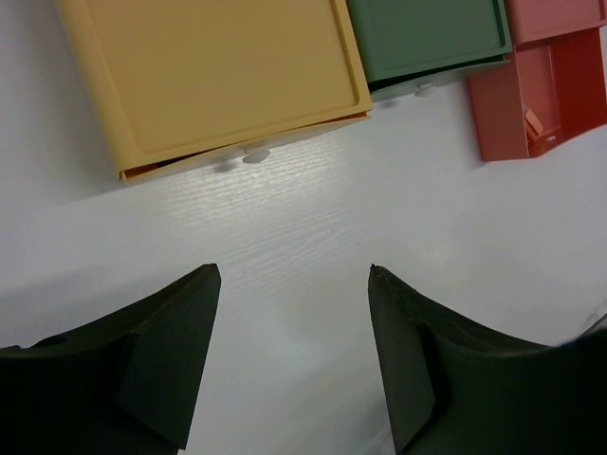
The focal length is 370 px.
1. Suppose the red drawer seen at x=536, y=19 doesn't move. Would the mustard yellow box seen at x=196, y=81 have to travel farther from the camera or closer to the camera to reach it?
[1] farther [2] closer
1
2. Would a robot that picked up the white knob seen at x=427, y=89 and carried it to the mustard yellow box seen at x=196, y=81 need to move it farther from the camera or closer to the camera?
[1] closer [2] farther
1
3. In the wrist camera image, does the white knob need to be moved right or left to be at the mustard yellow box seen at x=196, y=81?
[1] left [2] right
1
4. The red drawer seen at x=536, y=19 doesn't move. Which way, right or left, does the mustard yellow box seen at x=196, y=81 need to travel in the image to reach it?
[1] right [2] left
1
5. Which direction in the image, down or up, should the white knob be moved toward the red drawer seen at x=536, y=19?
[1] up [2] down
1
